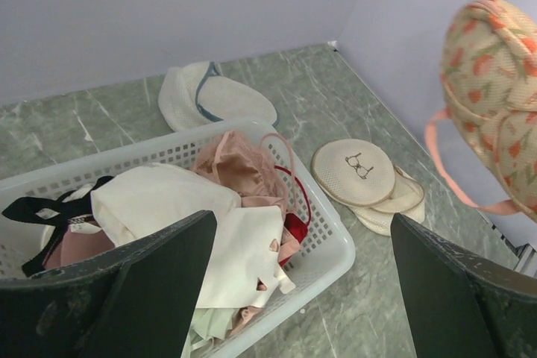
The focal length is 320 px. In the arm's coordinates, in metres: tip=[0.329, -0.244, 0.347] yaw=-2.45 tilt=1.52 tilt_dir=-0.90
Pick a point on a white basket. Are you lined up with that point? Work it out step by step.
White basket: at (326, 257)
Where the gripper would land, going straight down: (225, 324)
Error right in the image ≈ 0.126 m
Error up in the image ≈ 0.105 m
Image right, in the arm's axes = (cos(yaw), sin(yaw)) = (cos(-2.45), sin(-2.45)) = (-0.770, -0.638)
Image up, in the arm's axes = (-sin(yaw), cos(yaw)) = (0.638, -0.770)
Move = error right · image right + error up · image up = 0.126 · (-0.770, -0.638) + 0.105 · (0.638, -0.770) = (-0.030, -0.161) m
Target = tip + move = (0.329, -0.244) + (-0.030, -0.161) = (0.299, -0.405) m
Length of the move = √((-0.030)² + (-0.161)²) = 0.164 m
Lined up (within 0.02 m)? 0.164 ≥ 0.02, so no
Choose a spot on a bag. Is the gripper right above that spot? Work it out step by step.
Bag: at (536, 121)
Where the gripper would land, going straight down: (225, 324)
Error right in the image ≈ 0.262 m
Error up in the image ≈ 0.178 m
Image right, in the arm's axes = (cos(yaw), sin(yaw)) = (cos(-2.45), sin(-2.45)) = (-0.770, -0.638)
Image up, in the arm's axes = (-sin(yaw), cos(yaw)) = (0.638, -0.770)
Move = error right · image right + error up · image up = 0.262 · (-0.770, -0.638) + 0.178 · (0.638, -0.770) = (-0.088, -0.304) m
Target = tip + move = (0.329, -0.244) + (-0.088, -0.304) = (0.241, -0.548) m
Length of the move = √((-0.088)² + (-0.304)²) = 0.316 m
Lined up (within 0.02 m)? 0.316 ≥ 0.02, so no
